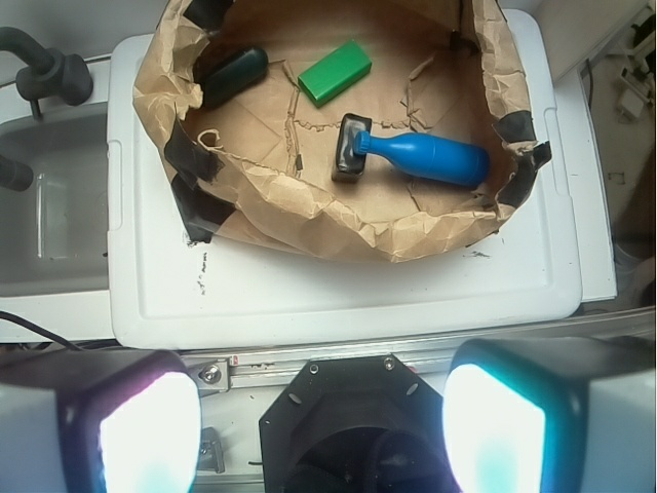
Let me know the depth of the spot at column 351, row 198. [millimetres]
290 mm
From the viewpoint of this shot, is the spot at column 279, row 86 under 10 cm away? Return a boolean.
false
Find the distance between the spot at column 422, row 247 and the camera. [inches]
7.7 in
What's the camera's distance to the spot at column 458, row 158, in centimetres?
25.9 cm
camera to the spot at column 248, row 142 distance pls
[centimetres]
29.7 cm
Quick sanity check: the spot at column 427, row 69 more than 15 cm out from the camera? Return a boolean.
true
